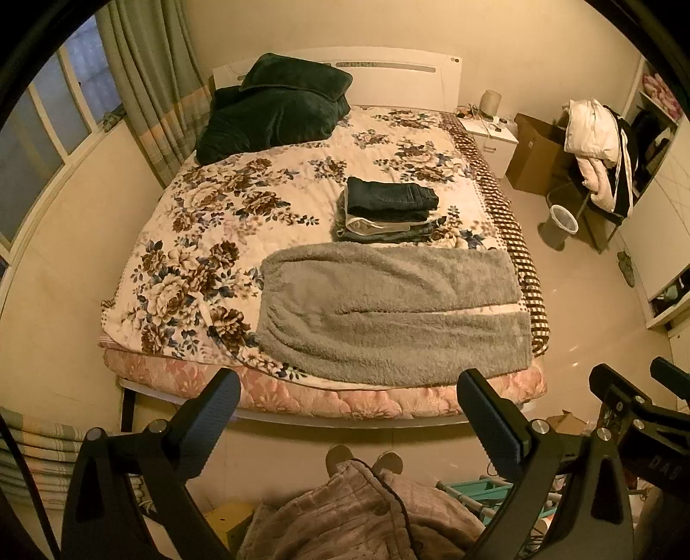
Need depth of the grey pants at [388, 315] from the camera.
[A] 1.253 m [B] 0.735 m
B

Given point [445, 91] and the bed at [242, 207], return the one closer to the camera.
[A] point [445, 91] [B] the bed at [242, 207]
B

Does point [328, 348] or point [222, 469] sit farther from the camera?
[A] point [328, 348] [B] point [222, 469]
B

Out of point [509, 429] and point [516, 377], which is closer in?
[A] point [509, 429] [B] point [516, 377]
A

